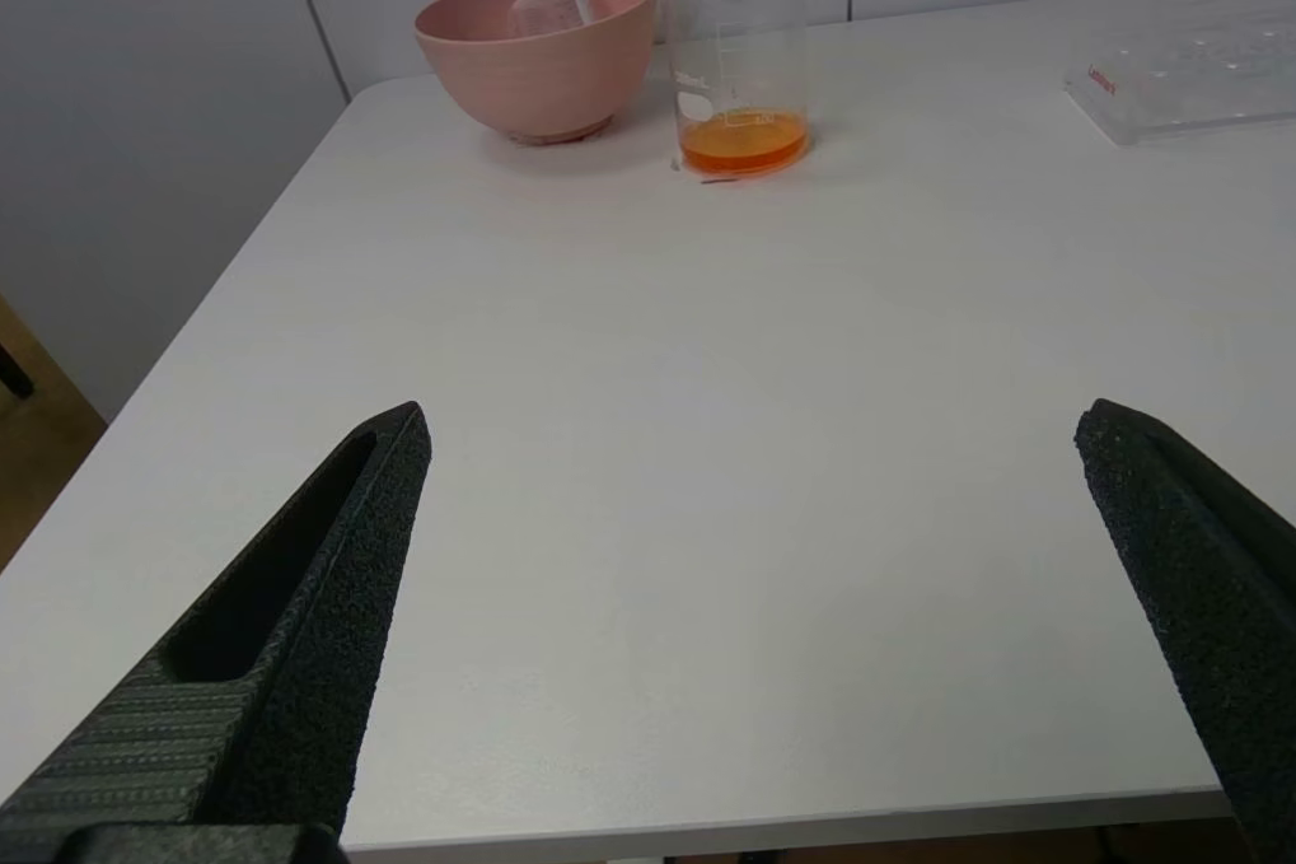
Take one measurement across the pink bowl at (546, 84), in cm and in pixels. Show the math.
True size: about 12.2 cm
Edges: (436, 71), (645, 71)
Size in pixels = 645 - 436 = 209 px
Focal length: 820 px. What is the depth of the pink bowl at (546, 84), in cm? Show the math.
Depth = focal length * true size / size in pixels = 820 * 12.2 / 209 = 47.9 cm
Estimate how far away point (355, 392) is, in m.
0.353
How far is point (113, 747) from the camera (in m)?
0.066
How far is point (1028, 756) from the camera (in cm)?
21.1
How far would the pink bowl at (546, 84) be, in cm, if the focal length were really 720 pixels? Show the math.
Depth = focal length * true size / size in pixels = 720 * 12.2 / 209 = 42.0 cm
